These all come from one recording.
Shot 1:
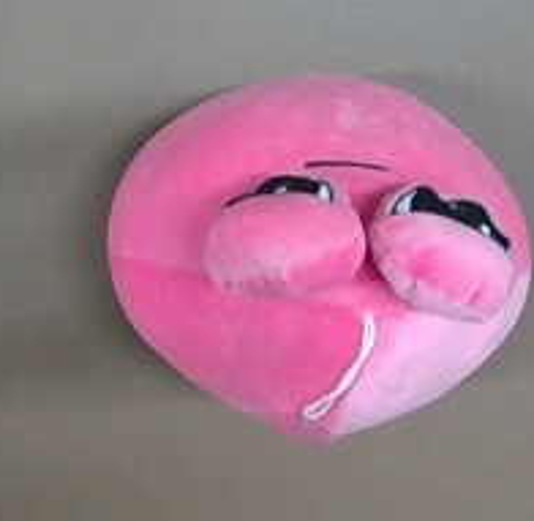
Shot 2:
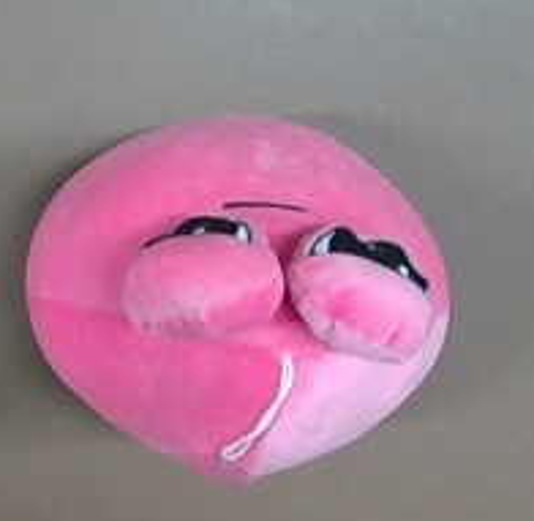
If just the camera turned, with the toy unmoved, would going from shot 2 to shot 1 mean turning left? Yes
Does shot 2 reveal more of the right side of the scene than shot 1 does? Yes
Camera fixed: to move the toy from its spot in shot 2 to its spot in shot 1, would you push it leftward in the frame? No
